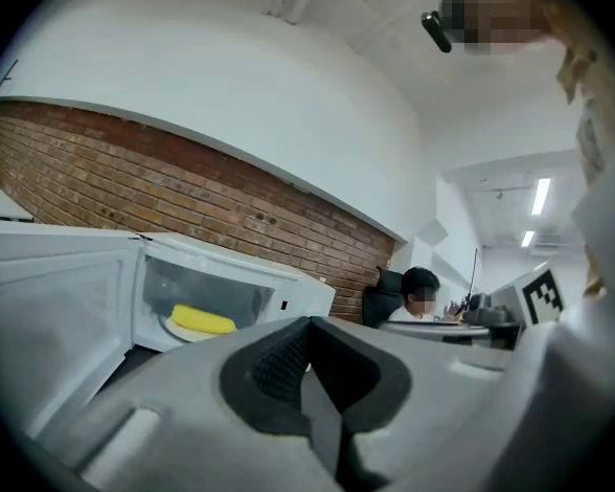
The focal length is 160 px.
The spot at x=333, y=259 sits 40 in from the camera.
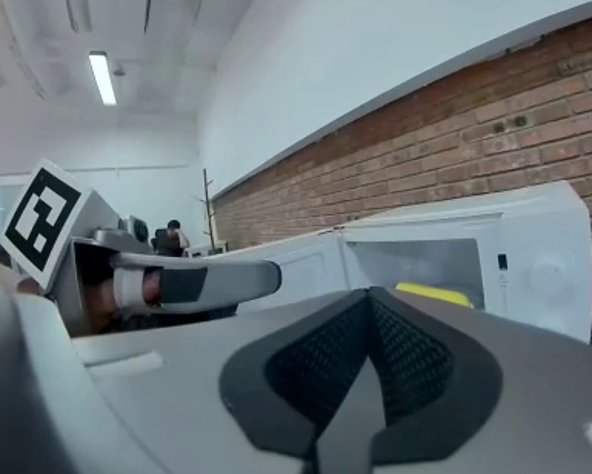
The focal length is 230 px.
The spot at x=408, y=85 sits 24 in from the camera.
